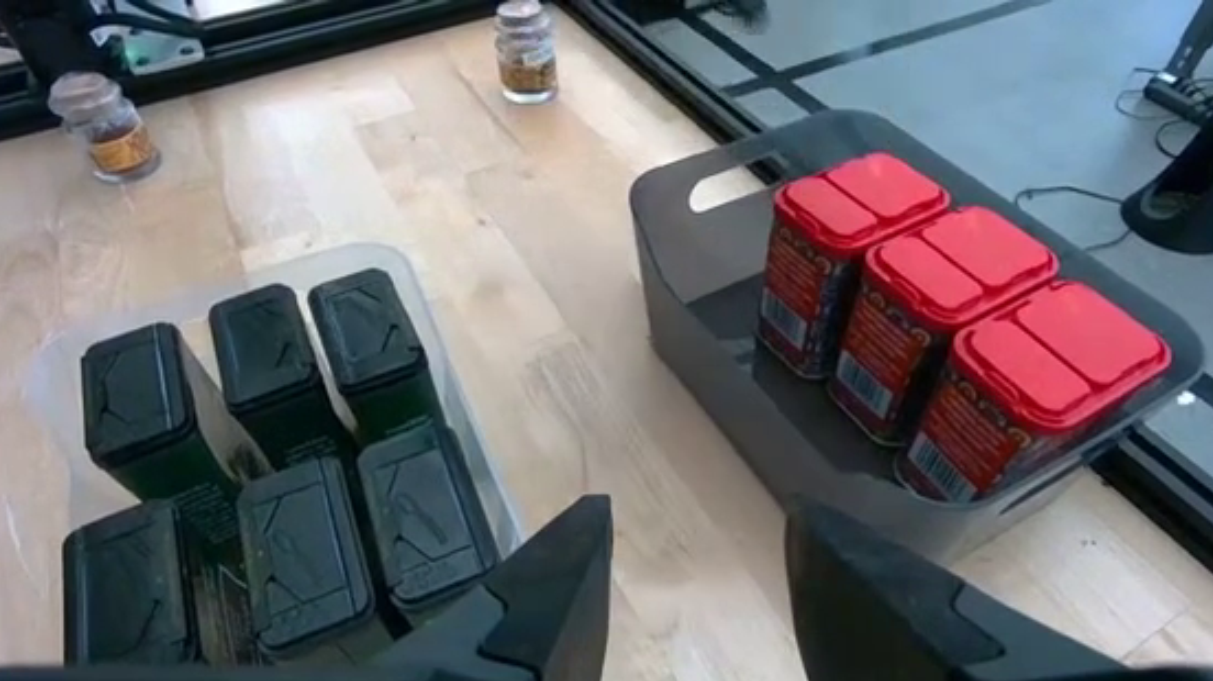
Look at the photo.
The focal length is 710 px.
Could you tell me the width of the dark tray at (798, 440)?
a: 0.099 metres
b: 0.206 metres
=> b
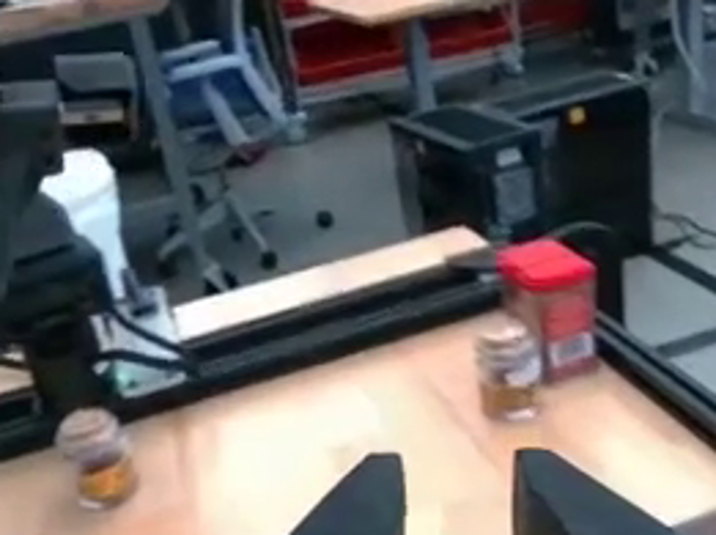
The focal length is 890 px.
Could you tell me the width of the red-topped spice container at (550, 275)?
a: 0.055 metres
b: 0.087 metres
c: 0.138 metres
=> a
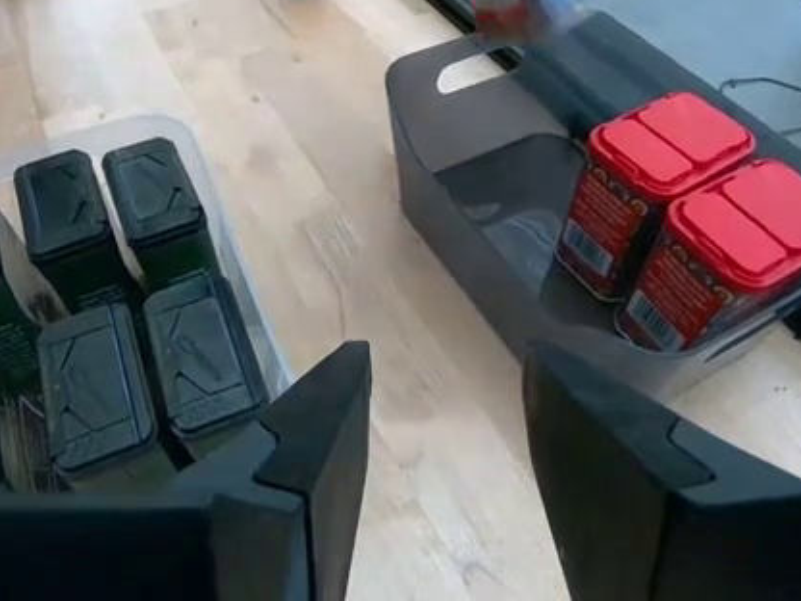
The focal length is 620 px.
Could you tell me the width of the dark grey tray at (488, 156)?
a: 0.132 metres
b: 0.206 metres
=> b
